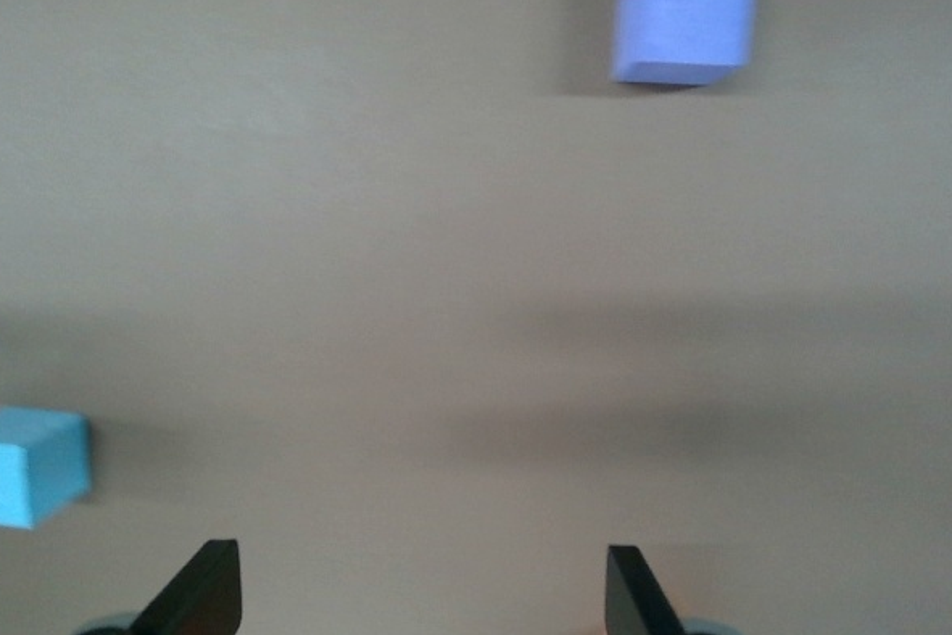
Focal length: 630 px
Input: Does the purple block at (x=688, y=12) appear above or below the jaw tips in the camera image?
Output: above
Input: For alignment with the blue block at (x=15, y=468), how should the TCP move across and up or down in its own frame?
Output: left 28.6 cm and down 5.9 cm
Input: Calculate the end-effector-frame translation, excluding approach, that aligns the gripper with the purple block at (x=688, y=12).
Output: right 12.9 cm and up 20.8 cm
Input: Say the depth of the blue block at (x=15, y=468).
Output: about 40.6 cm
